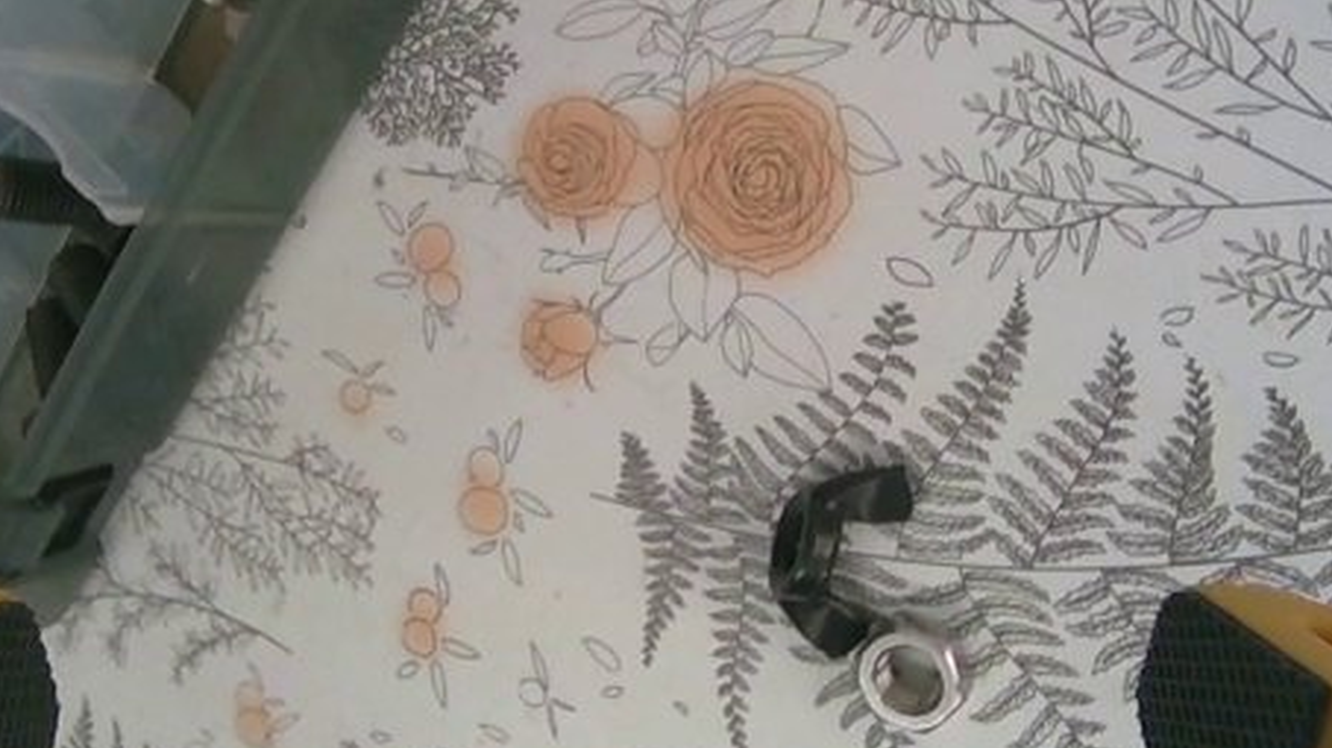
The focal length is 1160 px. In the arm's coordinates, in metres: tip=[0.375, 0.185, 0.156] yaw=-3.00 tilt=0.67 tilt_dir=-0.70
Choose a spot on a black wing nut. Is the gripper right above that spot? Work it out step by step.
Black wing nut: pixel (834, 547)
Going straight down, the gripper lands at: (946, 420)
Gap right in the picture ≈ -0.019 m
Gap up in the picture ≈ -0.024 m
Picture right, in the arm's axes = (cos(yaw), sin(yaw)) = (cos(-3.00), sin(-3.00)) = (-0.990, -0.141)
Picture up, in the arm's axes = (-sin(yaw), cos(yaw)) = (0.141, -0.990)
Move = gap right × picture right + gap up × picture up = -0.019 × (-0.990, -0.141) + (-0.024) × (0.141, -0.990) = (0.015, 0.026) m
Target = tip + move = (0.375, 0.185) + (0.015, 0.026) = (0.390, 0.211) m
Length of the move = √(0.015² + 0.026²) = 0.030 m
Lined up (within 0.02 m)? 0.030 ≥ 0.02, so no
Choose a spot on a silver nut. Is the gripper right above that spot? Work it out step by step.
Silver nut: pixel (910, 676)
Going straight down, the gripper lands at: (946, 420)
Gap right in the picture ≈ -0.007 m
Gap up in the picture ≈ -0.049 m
Picture right, in the arm's axes = (cos(yaw), sin(yaw)) = (cos(-3.00), sin(-3.00)) = (-0.990, -0.141)
Picture up, in the arm's axes = (-sin(yaw), cos(yaw)) = (0.141, -0.990)
Move = gap right × picture right + gap up × picture up = -0.007 × (-0.990, -0.141) + (-0.049) × (0.141, -0.990) = (0.000, 0.049) m
Target = tip + move = (0.375, 0.185) + (0.000, 0.049) = (0.375, 0.234) m
Length of the move = √(0.000² + 0.049²) = 0.049 m
Lined up (within 0.02 m)? 0.049 ≥ 0.02, so no
